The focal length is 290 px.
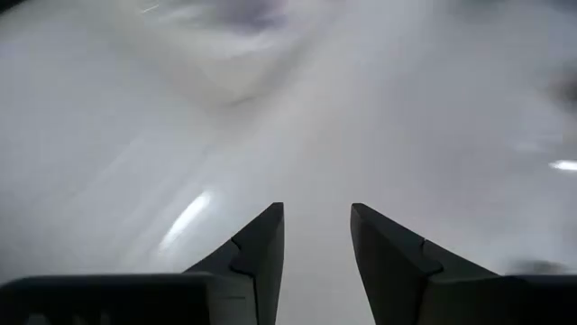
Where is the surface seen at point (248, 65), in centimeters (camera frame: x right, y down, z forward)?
(-4.2, -9.8, 28.7)

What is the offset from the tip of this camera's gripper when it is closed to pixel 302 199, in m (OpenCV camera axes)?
(0.000, 0.011, 0.149)

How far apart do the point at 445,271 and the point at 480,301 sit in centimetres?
1.6

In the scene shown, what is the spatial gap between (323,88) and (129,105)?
0.591ft

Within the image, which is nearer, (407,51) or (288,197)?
(288,197)

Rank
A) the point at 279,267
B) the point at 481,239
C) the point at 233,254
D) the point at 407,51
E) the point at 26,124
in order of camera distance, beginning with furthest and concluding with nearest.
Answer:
the point at 407,51 → the point at 481,239 → the point at 26,124 → the point at 279,267 → the point at 233,254

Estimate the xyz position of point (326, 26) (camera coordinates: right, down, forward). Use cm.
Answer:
(3.9, -15.3, 32.2)

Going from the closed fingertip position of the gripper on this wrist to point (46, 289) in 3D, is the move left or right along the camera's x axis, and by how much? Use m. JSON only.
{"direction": "left", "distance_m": 0.040}

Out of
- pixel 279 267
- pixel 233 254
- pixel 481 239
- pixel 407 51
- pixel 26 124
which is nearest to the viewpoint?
pixel 233 254

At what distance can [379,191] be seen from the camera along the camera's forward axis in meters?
0.28

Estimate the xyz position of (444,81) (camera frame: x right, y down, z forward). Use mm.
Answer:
(176, -96, 334)

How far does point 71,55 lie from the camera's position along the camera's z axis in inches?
9.97

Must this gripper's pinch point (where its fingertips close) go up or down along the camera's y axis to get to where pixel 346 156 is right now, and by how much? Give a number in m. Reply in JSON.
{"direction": "up", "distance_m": 0.027}

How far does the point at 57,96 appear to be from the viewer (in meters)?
0.24

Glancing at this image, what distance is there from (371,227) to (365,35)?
0.991ft

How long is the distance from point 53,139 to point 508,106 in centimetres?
46.5

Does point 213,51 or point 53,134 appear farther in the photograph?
point 213,51

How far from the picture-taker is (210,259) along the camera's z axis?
66 millimetres

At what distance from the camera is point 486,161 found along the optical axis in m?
0.31

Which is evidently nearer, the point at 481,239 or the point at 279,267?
the point at 279,267

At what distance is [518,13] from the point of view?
39.1 cm

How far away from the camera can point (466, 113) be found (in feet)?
1.07

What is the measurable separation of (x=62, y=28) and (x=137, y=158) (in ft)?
0.47

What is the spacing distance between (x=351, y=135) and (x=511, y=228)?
0.625 feet

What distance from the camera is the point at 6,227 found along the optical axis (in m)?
0.21

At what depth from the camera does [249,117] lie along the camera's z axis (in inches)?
10.65

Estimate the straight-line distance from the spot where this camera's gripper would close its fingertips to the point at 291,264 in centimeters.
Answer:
14.5
